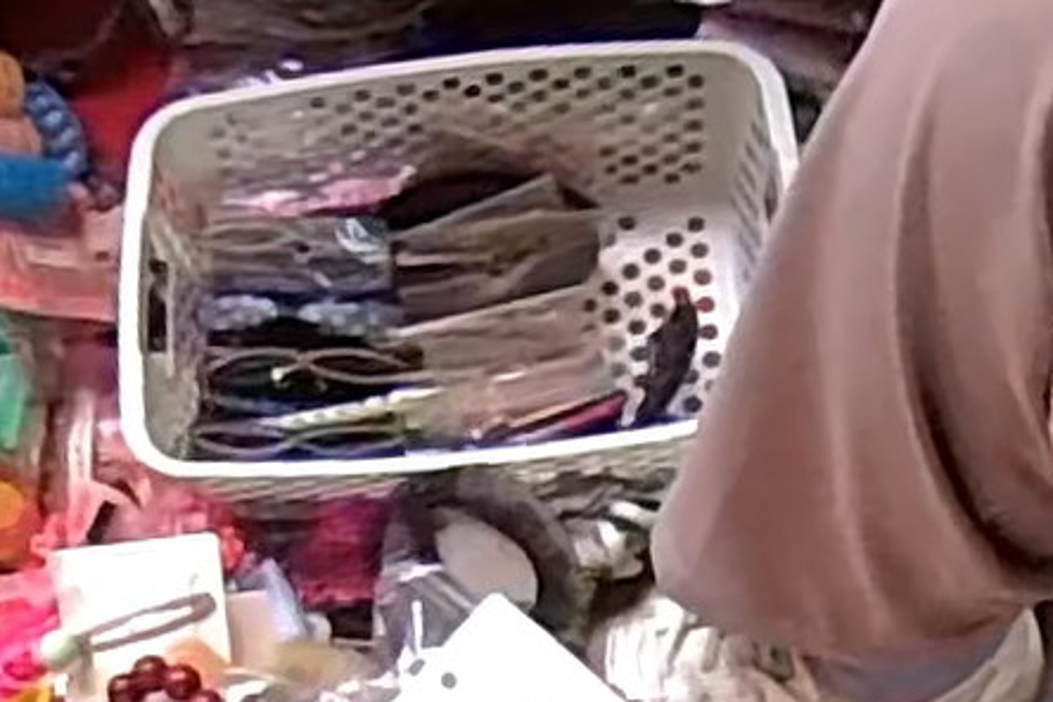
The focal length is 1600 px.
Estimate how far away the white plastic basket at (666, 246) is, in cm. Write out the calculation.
Endpoints: (115, 293), (765, 246)
True size ≈ 30.1 cm
Apparent size = sqrt((765 - 115)^2 + (293 - 246)^2) = 652 px
Distance from the camera = focal length * true size / apparent size = 1600 * 30.1 / 652 = 73.9 cm
